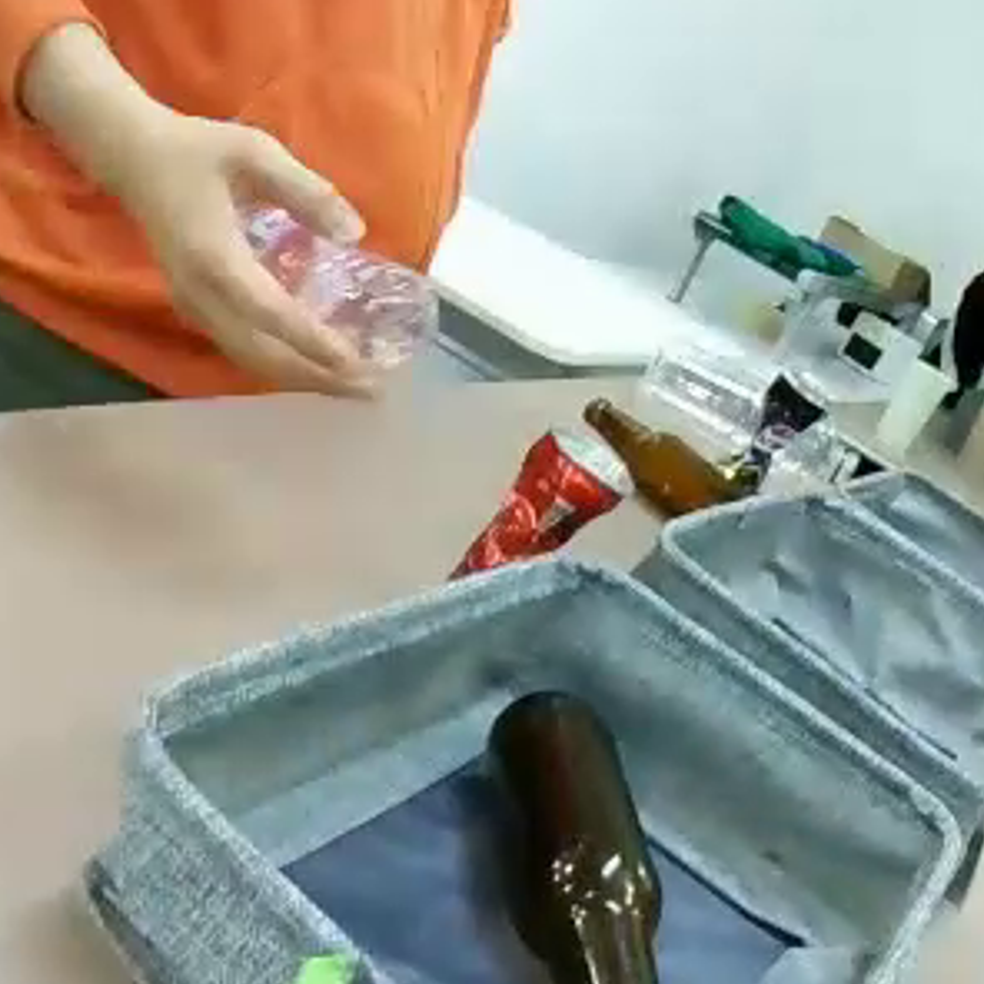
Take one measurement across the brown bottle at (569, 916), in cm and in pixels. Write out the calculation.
Real span ~ 5.2 cm
Edge pixels: (520, 932), (659, 887)
Span in pixels = sqrt((659 - 520)**2 + (932 - 887)**2) = 146 px
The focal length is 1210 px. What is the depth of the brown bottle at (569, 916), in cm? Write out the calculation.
Depth = focal length * real span / span in pixels = 1210 * 5.2 / 146 = 43.1 cm
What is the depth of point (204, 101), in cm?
70.9
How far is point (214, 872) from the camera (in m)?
0.307
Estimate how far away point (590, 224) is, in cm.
334.7
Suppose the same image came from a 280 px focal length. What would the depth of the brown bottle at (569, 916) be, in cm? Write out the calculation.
Depth = focal length * real span / span in pixels = 280 * 5.2 / 146 = 10.0 cm
